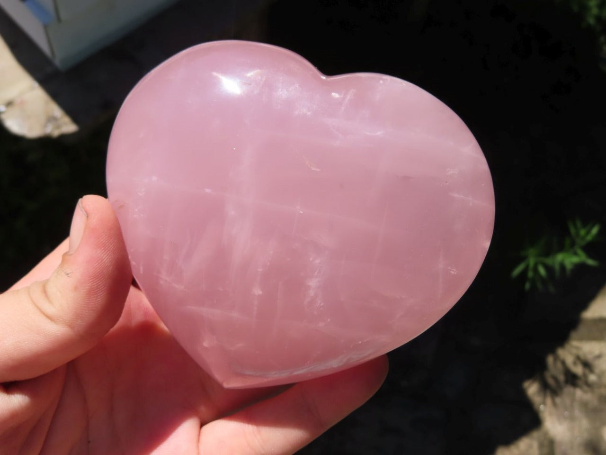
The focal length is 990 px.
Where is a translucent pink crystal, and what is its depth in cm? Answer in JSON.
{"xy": [295, 211], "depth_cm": 27.7}
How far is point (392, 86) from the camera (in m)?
0.28
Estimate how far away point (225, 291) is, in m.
0.28
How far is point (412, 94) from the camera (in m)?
0.28
